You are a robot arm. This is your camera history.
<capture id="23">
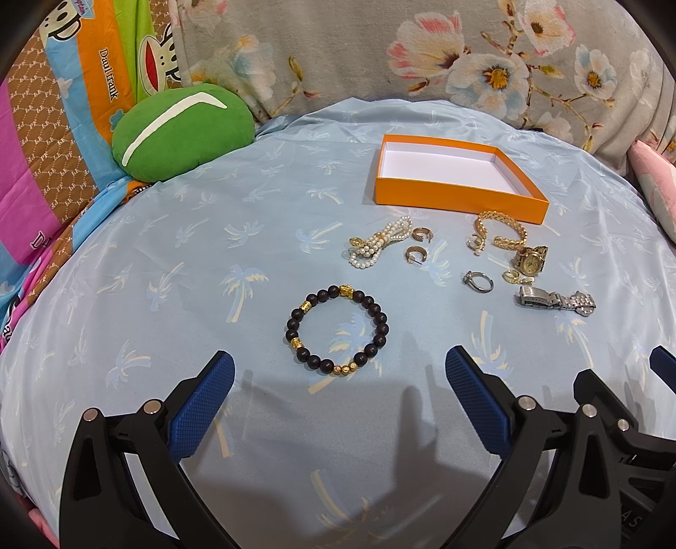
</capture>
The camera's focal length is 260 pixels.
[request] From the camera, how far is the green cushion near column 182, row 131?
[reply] About 420 mm.
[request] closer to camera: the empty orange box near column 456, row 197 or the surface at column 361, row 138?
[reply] The empty orange box near column 456, row 197.
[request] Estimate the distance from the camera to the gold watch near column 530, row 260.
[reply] About 176 mm.
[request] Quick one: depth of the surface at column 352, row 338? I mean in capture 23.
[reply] About 156 mm.
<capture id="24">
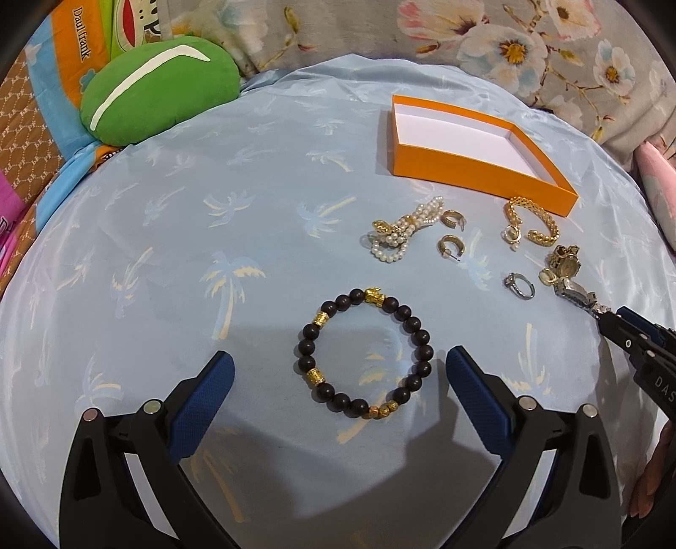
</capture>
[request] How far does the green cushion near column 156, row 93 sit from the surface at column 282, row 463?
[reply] About 553 mm.
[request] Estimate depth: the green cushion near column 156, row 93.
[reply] About 297 mm.
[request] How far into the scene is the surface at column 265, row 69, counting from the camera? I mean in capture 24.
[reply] About 441 mm.
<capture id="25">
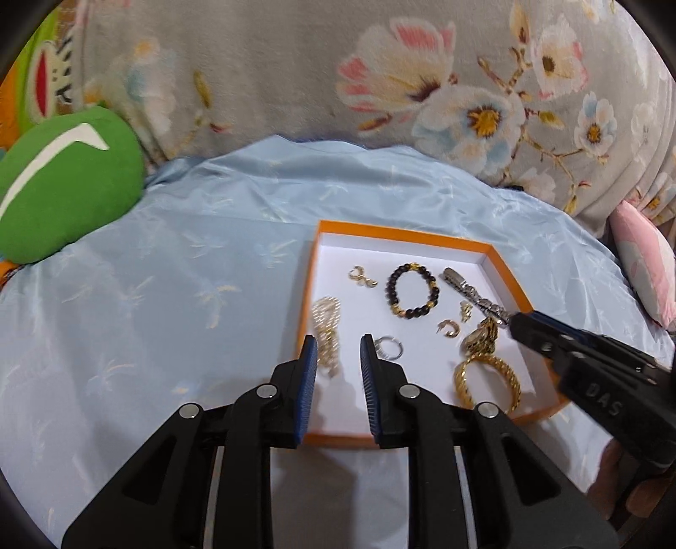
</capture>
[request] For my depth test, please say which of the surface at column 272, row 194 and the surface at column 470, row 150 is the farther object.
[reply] The surface at column 470, row 150.
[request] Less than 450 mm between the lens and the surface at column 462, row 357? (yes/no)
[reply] Yes.
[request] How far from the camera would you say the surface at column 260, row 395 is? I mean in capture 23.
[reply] About 132 mm.
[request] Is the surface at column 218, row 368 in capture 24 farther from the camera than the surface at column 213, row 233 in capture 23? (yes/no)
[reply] No.
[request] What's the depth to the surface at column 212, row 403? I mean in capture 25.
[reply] About 136 mm.
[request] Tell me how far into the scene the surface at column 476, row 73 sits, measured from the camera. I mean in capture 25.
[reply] About 277 mm.
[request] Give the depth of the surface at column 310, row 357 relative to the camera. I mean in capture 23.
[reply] About 144 mm.
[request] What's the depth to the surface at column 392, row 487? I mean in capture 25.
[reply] About 108 mm.
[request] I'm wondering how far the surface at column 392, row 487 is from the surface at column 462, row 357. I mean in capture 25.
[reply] About 116 mm.
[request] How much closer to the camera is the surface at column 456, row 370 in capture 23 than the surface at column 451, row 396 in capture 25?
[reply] 60 mm.
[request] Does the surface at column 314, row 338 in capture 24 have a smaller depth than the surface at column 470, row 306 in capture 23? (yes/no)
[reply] Yes.
